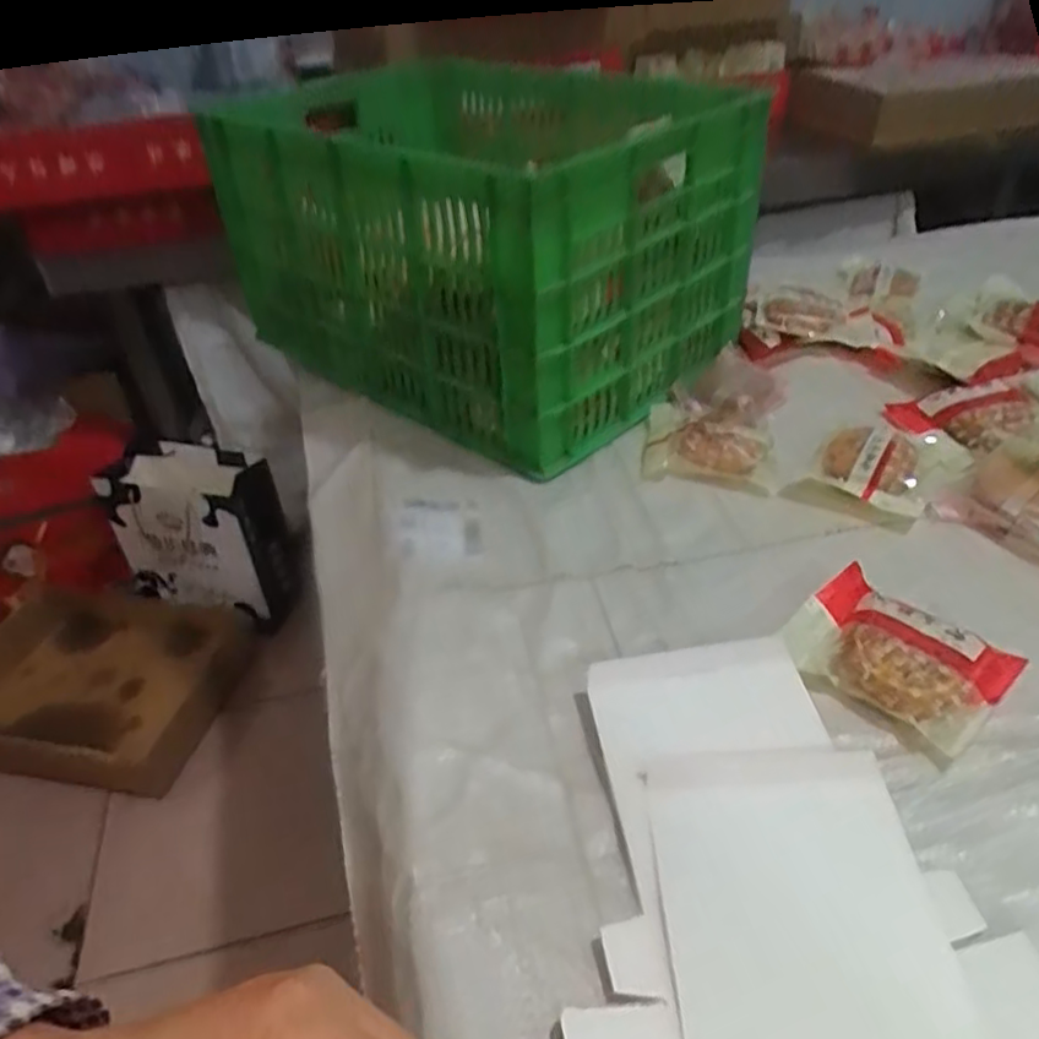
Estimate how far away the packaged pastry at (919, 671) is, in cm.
47.4
